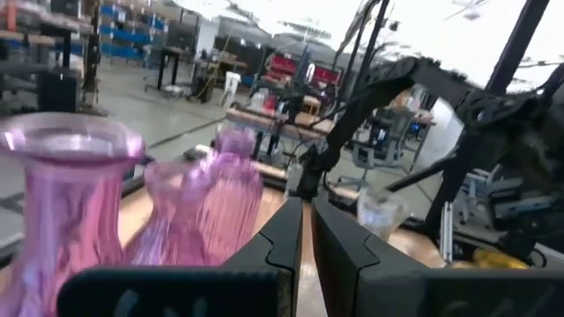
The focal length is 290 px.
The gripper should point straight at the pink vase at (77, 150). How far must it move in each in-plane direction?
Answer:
Left: 6.5 cm; up: 3.2 cm
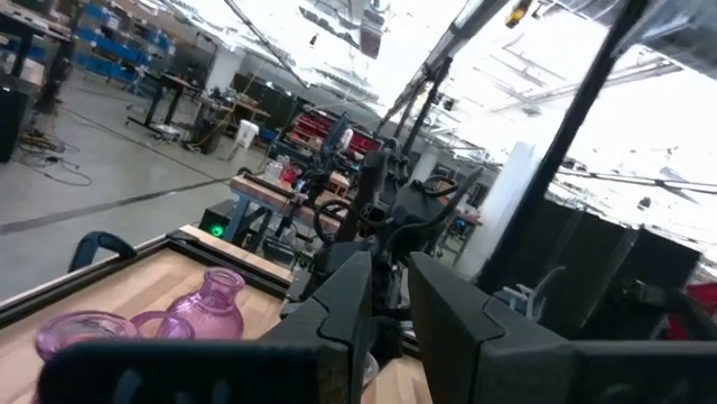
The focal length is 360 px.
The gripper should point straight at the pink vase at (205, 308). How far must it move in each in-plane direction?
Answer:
Left: 12.2 cm; down: 10.3 cm
